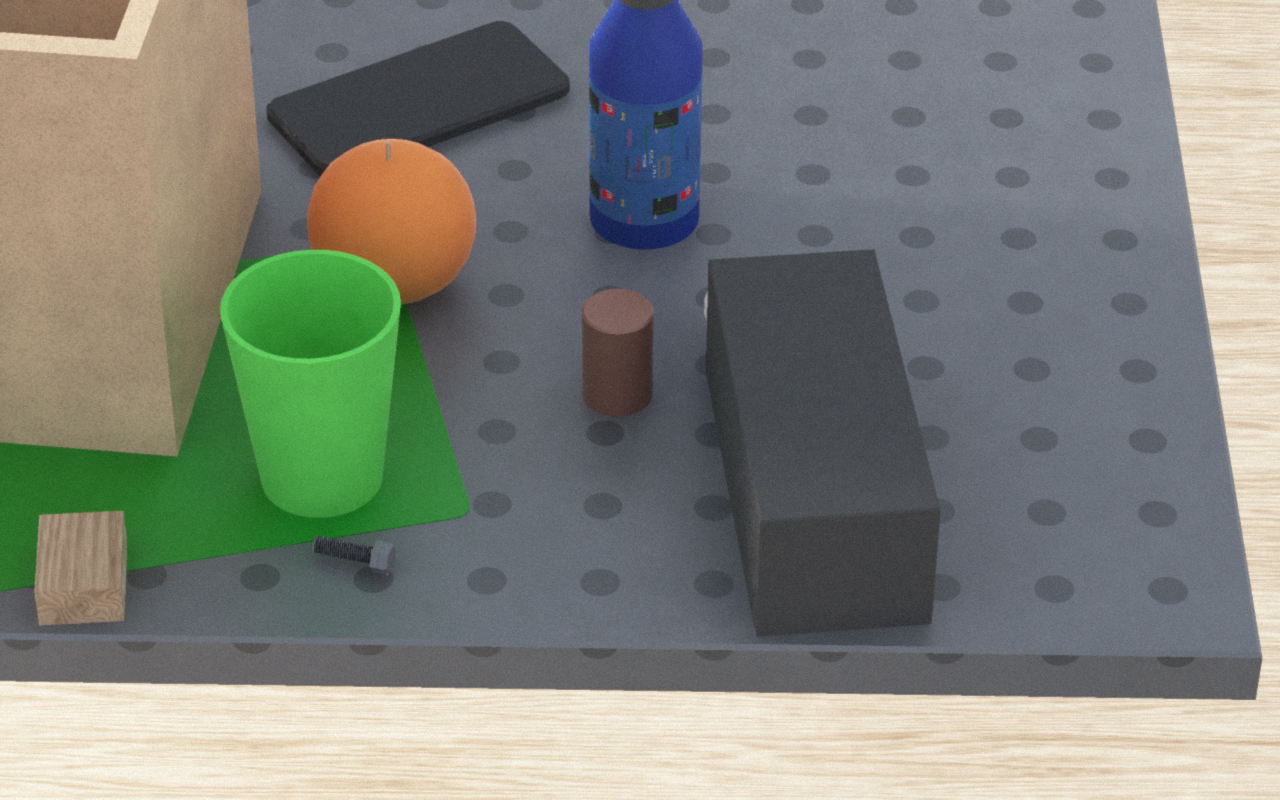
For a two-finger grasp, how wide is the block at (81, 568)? 0.04 m
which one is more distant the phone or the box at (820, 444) the phone
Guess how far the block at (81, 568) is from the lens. 1.58 m
